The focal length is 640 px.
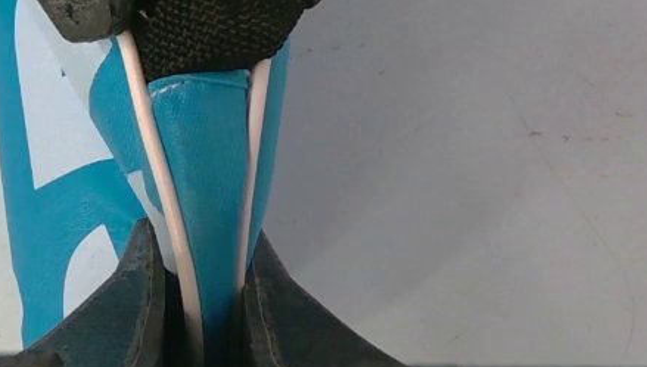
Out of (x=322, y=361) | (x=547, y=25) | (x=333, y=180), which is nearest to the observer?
(x=322, y=361)

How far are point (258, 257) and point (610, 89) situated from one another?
1.145 feet

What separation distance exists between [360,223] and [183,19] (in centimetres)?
26.2

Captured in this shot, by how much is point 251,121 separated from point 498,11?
12.56 inches

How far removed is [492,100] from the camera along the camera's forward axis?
38.1 cm

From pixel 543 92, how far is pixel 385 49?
0.328 feet

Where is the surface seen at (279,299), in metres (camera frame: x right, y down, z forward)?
(-0.007, 0.018, 0.099)

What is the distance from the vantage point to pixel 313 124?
343 millimetres

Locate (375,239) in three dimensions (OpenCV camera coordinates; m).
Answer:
(0.026, 0.030, 0.351)

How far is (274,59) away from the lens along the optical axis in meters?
0.104

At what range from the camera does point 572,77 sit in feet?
1.314

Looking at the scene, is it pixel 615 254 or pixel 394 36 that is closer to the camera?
pixel 394 36

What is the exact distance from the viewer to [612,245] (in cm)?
40.3

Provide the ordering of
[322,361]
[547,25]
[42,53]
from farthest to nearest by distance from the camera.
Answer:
[547,25] → [42,53] → [322,361]

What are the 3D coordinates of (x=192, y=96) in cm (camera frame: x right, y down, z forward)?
(-2.0, -1.3, 9.6)

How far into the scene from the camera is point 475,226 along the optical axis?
373mm

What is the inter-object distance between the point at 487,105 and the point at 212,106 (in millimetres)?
304

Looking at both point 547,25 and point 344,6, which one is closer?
point 344,6

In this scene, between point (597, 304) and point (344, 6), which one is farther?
point (597, 304)

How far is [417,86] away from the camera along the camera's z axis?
0.366m

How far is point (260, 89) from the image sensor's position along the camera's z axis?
101 mm

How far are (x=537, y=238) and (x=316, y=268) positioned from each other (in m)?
0.133

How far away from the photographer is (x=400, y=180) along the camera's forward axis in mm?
358
